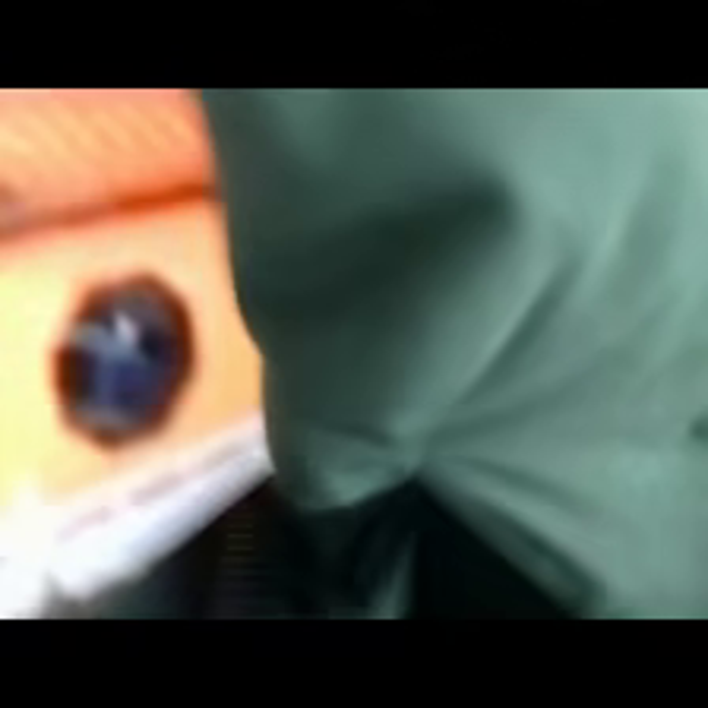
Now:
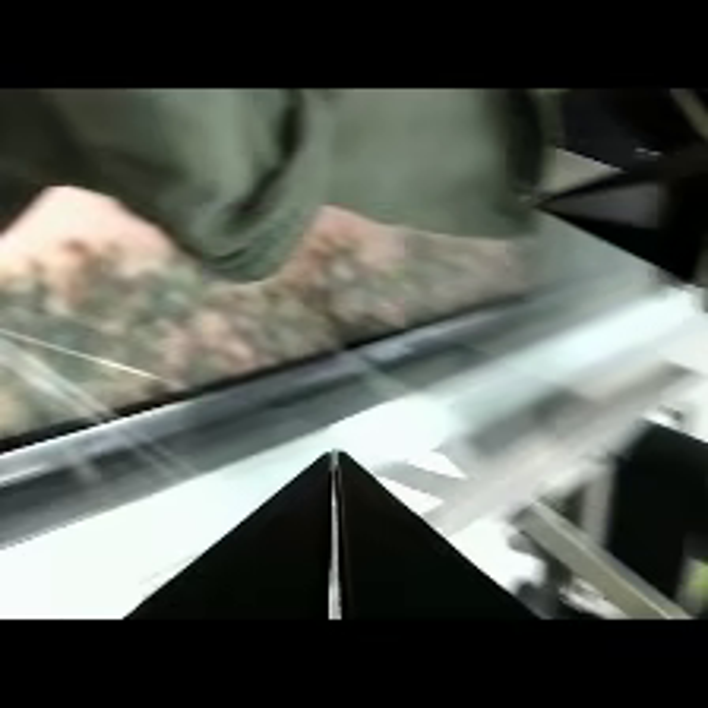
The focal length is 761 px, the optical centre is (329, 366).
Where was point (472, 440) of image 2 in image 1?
out of view
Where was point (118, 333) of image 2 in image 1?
out of view
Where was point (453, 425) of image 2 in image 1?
out of view
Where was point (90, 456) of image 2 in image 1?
out of view
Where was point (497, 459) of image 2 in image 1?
out of view
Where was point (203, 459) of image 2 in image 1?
out of view
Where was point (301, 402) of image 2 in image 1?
out of view
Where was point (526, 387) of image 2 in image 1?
out of view
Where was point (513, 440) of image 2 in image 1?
out of view
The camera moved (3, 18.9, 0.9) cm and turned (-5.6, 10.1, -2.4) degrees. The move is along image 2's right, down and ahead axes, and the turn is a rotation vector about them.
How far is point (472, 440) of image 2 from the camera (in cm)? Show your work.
In image 1: out of view, so can't triangulate
Estimated depth ~ 46.3 cm
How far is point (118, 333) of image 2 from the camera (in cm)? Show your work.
In image 1: out of view, so can't triangulate
Estimated depth ~ 28.3 cm
